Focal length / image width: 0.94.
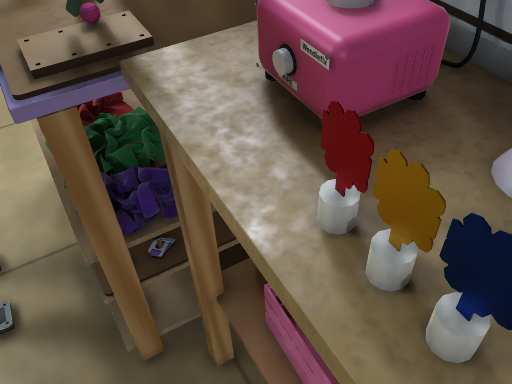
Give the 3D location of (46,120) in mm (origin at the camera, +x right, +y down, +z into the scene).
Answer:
(-314, -107, 722)

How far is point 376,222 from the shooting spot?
17.27 inches

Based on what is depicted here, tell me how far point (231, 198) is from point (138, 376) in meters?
0.930

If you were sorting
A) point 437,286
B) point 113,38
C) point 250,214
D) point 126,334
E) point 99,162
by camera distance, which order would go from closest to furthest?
1. point 437,286
2. point 250,214
3. point 113,38
4. point 99,162
5. point 126,334

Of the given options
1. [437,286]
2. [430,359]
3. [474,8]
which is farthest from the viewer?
[474,8]

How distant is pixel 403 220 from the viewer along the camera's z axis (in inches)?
13.73

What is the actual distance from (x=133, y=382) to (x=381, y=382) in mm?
1027

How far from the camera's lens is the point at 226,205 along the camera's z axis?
0.462 m

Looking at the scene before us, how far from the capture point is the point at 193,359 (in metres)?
1.253

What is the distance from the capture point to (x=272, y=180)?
1.589 feet

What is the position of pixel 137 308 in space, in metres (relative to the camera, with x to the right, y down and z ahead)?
(-0.273, 0.268, 1.107)

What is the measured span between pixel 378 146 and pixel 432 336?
0.230m

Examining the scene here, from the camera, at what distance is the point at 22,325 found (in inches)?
52.95

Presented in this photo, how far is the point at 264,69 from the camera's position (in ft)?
1.997

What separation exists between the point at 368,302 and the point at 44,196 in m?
1.579

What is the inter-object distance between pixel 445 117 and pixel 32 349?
121.5cm

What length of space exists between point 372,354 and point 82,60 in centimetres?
61.7

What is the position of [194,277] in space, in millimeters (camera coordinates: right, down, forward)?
(-129, 179, 1006)

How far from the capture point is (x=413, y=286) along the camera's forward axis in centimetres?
38.9

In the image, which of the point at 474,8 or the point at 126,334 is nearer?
the point at 474,8

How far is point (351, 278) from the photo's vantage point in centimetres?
39.6

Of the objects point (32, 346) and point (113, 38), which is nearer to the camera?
point (113, 38)

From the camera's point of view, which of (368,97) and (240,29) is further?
(240,29)
